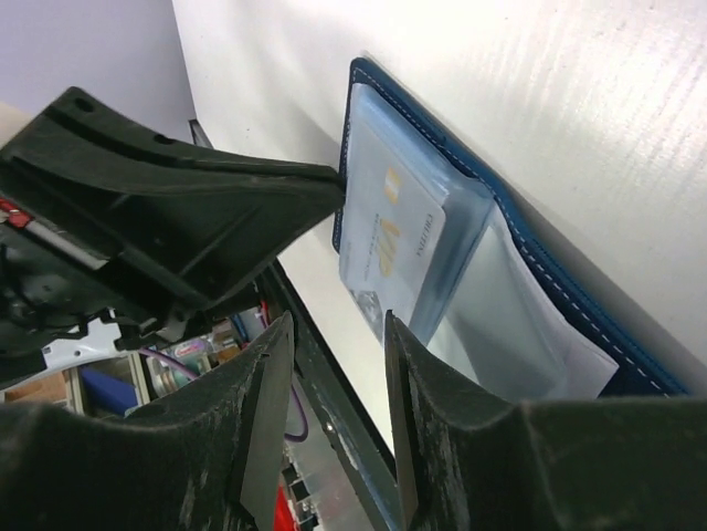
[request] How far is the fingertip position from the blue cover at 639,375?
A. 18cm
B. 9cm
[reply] B.
